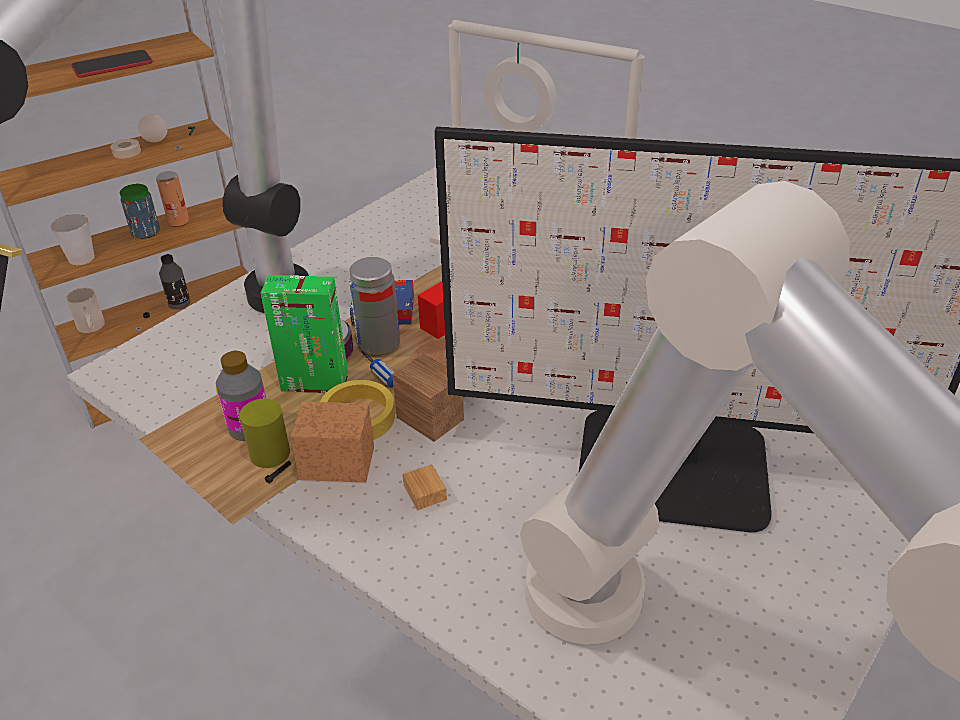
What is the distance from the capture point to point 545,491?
41.48 inches

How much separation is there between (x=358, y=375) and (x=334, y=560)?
31.2 centimetres

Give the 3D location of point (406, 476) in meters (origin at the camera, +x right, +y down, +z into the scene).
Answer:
(-0.086, 0.136, 1.048)

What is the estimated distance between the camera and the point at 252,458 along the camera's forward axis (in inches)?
42.85

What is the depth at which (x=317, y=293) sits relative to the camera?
109.2 centimetres

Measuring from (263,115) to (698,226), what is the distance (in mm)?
776

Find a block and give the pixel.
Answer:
(424, 487)

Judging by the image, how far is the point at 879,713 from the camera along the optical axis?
1716 millimetres

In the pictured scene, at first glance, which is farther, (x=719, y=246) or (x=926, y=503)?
(x=719, y=246)

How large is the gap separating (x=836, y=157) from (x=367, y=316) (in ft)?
2.08

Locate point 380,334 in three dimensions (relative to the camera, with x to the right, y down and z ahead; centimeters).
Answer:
(-13.6, -3.5, 122.5)

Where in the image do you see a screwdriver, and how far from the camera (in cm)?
(381, 370), 120.1 cm

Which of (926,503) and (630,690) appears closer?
(926,503)

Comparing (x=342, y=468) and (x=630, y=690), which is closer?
(x=630, y=690)

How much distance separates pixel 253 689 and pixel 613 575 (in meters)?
1.18

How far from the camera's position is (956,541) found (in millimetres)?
418

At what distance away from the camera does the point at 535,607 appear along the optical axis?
90.3 cm

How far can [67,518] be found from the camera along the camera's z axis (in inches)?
83.83

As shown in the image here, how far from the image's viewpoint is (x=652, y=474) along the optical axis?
0.73 m
